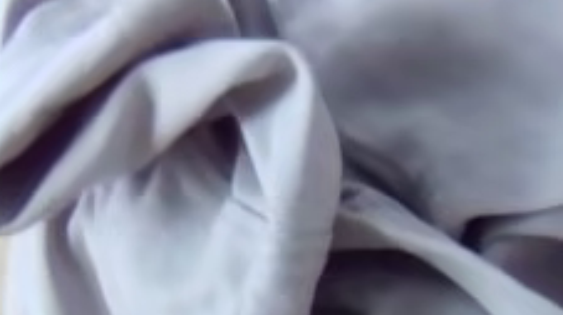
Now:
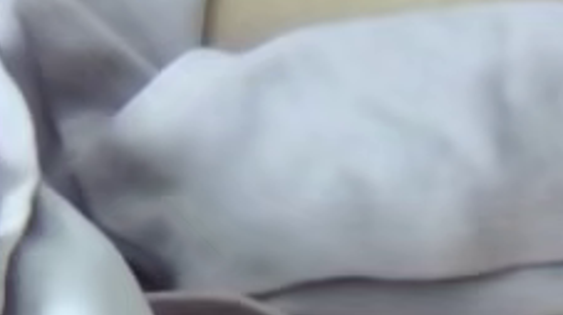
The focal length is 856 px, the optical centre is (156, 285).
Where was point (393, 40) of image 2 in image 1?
out of view
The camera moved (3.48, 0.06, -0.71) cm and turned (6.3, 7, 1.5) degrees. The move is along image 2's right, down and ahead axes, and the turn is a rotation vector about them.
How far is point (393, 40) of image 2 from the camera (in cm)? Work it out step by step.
Same point in image 1: out of view, so can't triangulate
Estimated depth ~ 19.7 cm
